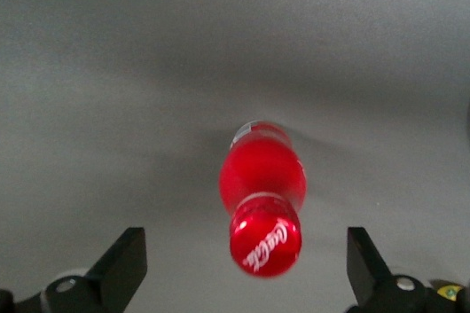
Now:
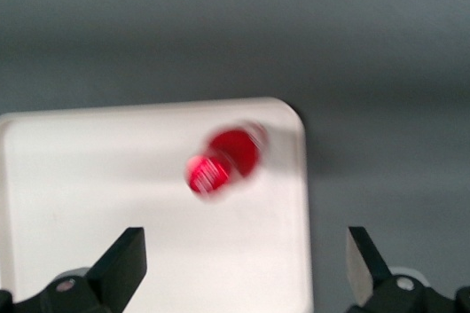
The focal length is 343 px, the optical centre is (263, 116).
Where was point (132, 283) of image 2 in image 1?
on the gripper
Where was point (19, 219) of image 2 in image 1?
out of view
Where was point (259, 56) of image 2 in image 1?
out of view
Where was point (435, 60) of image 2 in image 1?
[149, 26]
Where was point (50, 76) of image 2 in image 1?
out of view
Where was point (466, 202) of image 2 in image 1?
[161, 216]
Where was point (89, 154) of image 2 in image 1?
out of view
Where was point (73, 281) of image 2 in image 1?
on the gripper
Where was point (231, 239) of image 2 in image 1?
out of view
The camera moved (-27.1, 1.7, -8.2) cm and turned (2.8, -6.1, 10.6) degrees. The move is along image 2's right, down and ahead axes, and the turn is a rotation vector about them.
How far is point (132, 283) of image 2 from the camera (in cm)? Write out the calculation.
Same point in image 1: it moves with the camera, so can't triangulate
Depth by eye ≈ 12.6 cm
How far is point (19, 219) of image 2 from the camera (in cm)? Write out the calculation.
Same point in image 1: out of view, so can't triangulate
Depth by eye ≈ 41.5 cm
